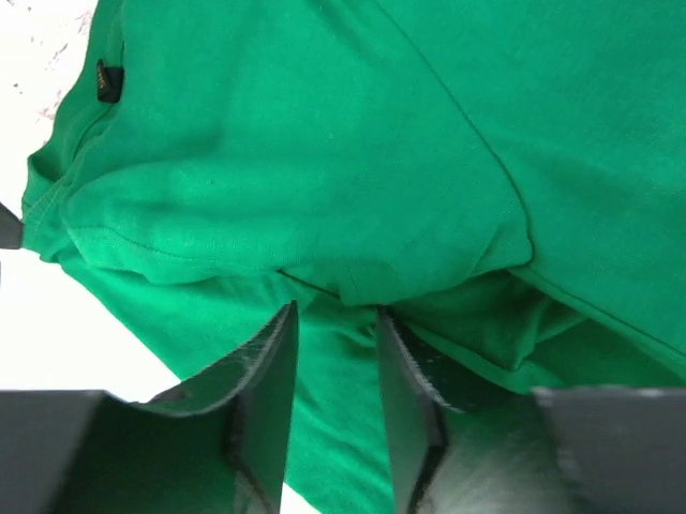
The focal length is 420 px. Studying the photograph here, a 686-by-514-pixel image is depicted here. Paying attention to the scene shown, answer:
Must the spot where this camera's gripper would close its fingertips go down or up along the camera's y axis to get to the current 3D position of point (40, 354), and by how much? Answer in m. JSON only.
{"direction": "down", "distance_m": 0.037}

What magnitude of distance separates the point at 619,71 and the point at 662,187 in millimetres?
35

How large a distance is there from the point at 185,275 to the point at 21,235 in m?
0.068

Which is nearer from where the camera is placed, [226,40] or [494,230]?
[494,230]

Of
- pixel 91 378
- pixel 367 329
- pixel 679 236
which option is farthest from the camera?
pixel 91 378

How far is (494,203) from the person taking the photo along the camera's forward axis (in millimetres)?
125

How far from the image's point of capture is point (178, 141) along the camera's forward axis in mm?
173

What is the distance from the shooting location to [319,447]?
0.163m

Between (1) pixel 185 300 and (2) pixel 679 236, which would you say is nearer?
(2) pixel 679 236

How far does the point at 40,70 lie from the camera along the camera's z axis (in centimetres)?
22.8

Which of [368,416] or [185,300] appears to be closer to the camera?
[368,416]

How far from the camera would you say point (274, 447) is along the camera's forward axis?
0.093 m

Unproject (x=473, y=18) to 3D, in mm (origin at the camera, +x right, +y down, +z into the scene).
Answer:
(41, -74, 128)

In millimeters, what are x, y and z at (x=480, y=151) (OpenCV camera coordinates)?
(43, -33, 128)

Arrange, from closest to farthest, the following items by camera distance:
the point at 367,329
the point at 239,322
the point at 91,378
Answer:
the point at 367,329 < the point at 239,322 < the point at 91,378

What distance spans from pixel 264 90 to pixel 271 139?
20 mm

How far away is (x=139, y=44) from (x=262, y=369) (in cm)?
16.2

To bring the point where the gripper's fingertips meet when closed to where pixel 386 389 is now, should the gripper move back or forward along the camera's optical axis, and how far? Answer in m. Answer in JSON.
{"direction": "back", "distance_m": 0.036}

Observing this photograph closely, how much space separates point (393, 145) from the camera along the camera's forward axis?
0.454ft

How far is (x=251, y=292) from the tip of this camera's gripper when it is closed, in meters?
0.042

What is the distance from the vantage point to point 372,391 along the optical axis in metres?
0.154

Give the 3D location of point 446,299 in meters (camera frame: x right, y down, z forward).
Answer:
(0.034, 0.013, 0.136)

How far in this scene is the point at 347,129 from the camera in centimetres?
14.5

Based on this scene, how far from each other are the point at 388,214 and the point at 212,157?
0.074 m

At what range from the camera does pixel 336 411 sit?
0.160m

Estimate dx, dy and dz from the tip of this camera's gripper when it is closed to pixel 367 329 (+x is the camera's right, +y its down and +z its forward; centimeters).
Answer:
(1.1, 0.5, 0.3)

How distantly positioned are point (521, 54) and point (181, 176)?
0.124 meters
